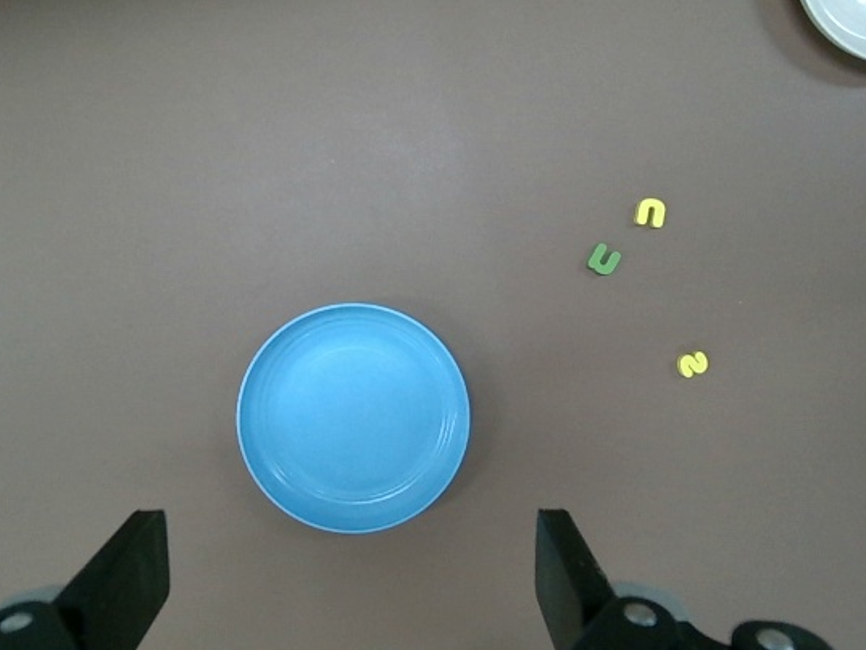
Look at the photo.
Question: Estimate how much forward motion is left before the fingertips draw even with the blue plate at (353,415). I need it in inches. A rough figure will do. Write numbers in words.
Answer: fifteen inches

